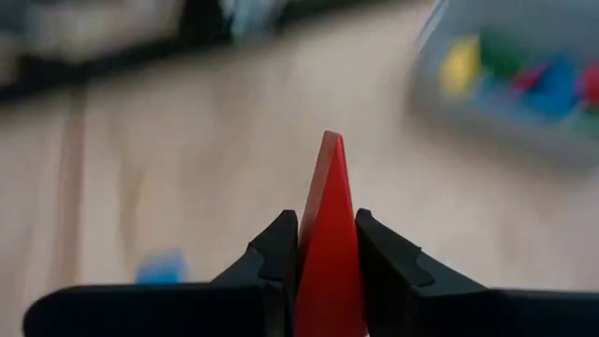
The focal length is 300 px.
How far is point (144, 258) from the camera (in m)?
0.254
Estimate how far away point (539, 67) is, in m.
0.311
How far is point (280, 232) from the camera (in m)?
0.083
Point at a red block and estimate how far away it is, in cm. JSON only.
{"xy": [329, 300], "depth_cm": 8.0}
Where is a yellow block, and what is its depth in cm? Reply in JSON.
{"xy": [460, 68], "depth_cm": 32.6}
